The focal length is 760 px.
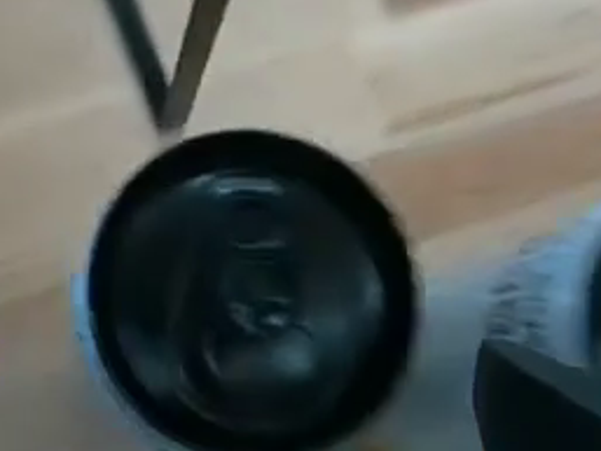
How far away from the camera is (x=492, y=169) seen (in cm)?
32.6

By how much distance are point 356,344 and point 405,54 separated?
22.4 centimetres

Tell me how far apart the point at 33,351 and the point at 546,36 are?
0.820ft

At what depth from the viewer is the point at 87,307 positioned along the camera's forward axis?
0.374 ft

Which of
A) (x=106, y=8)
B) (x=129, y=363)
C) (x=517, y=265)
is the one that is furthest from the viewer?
(x=106, y=8)

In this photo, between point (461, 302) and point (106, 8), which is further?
point (106, 8)

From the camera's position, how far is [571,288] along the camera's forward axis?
14.3cm

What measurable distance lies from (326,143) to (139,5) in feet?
0.30

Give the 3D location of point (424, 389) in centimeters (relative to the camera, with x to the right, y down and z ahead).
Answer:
(2.9, 3.9, 18.9)

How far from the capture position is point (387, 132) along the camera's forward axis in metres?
0.32

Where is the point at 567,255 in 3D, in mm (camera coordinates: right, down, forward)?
(47, 6, 149)

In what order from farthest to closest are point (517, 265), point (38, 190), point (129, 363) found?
point (38, 190) > point (517, 265) > point (129, 363)

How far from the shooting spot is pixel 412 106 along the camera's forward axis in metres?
0.32

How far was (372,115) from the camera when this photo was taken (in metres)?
0.32

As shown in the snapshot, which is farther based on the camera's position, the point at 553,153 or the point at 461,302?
the point at 553,153

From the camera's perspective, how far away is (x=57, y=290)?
0.26 m

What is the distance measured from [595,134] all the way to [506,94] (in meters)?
0.04

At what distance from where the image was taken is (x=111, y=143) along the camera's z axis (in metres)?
0.28

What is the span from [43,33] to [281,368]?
0.705ft

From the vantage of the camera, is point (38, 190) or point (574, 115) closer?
point (38, 190)

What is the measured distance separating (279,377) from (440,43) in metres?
0.24

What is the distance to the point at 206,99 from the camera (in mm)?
298

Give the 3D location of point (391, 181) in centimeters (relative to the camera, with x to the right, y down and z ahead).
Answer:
(3.4, -1.7, 31.2)
